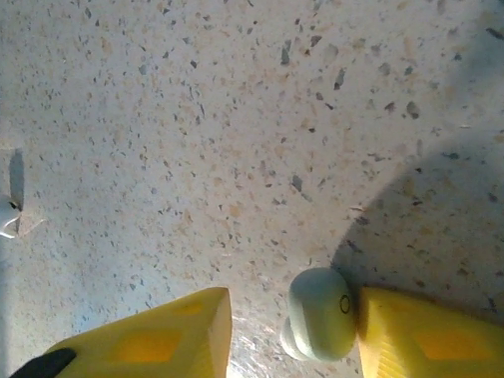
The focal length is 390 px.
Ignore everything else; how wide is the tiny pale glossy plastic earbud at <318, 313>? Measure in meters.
0.016 m.
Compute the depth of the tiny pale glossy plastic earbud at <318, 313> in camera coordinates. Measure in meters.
0.089 m.
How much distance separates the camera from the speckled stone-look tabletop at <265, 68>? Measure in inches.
3.9 in.
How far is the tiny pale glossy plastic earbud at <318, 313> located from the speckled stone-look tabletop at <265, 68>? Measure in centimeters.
6.0 cm.
